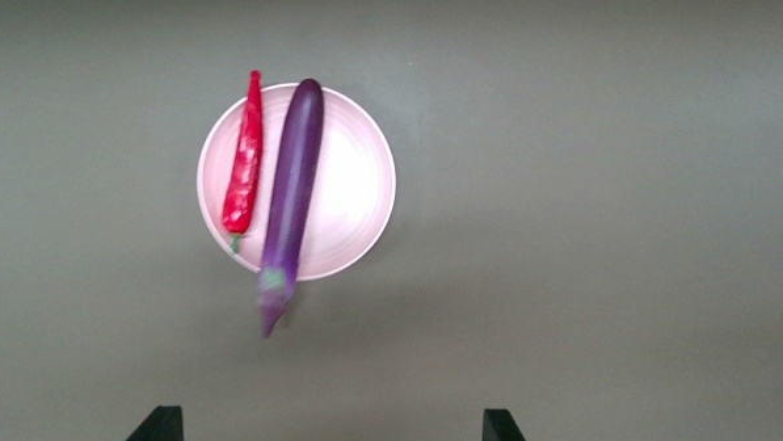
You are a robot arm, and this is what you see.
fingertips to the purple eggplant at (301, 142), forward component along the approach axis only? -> 13.4 inches
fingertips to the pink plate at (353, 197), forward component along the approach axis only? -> 14.7 inches
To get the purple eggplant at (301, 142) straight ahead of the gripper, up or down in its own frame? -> Up
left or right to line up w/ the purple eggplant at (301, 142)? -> Left
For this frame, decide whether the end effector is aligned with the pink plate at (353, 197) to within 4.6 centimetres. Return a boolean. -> False
